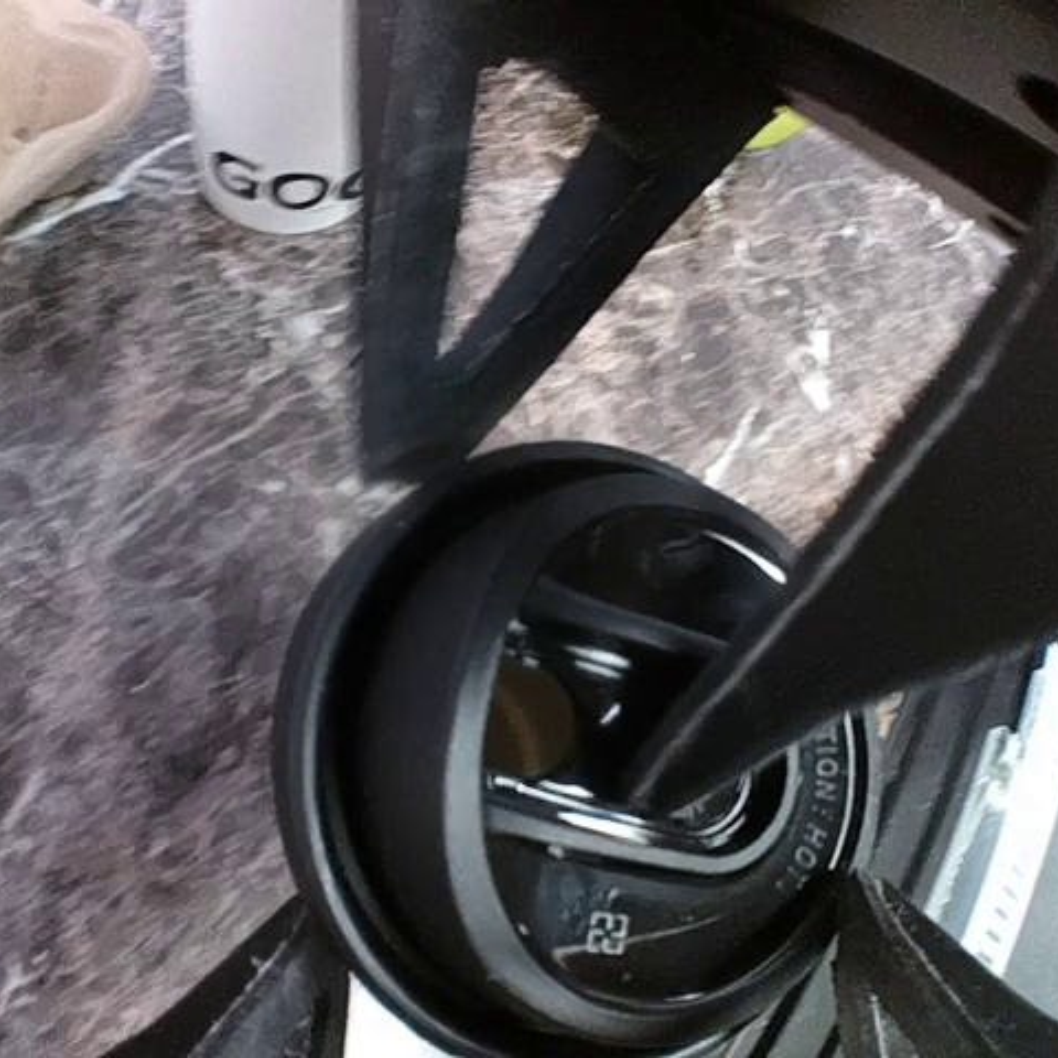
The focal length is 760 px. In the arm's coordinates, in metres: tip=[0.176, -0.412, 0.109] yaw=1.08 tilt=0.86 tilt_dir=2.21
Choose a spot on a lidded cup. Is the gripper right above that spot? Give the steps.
Lidded cup: at (549, 884)
Where the gripper would land: (592, 932)
Offset right in the picture ~ -0.015 m
Offset up in the picture ~ 0.010 m
Picture right, in the arm's axes = (cos(yaw), sin(yaw)) = (cos(1.08), sin(1.08)) = (0.471, 0.882)
Picture up, in the arm's axes = (-sin(yaw), cos(yaw)) = (-0.882, 0.471)
Move = offset right * picture right + offset up * picture up = -0.015 * (0.471, 0.882) + 0.010 * (-0.882, 0.471) = (-0.016, -0.009) m
Goal = tip + move = (0.176, -0.412) + (-0.016, -0.009) = (0.160, -0.421) m
Distance to move = sqrt((-0.016)**2 + (-0.009)**2) = 0.018 m
Lined up (within 0.02 m)? 0.018 < 0.02, so yes
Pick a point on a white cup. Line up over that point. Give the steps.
White cup: at (274, 111)
Where the gripper would land: (592, 932)
Offset right in the picture ~ -0.065 m
Offset up in the picture ~ 0.179 m
Picture right, in the arm's axes = (cos(yaw), sin(yaw)) = (cos(1.08), sin(1.08)) = (0.471, 0.882)
Picture up, in the arm's axes = (-sin(yaw), cos(yaw)) = (-0.882, 0.471)
Move = offset right * picture right + offset up * picture up = -0.065 * (0.471, 0.882) + 0.179 * (-0.882, 0.471) = (-0.188, 0.027) m
Goal = tip + move = (0.176, -0.412) + (-0.188, 0.027) = (-0.012, -0.385) m
Distance to move = sqrt((-0.188)**2 + 0.027**2) = 0.190 m
Lined up to begin with (within 0.02 m)? 0.190 >= 0.02, so no
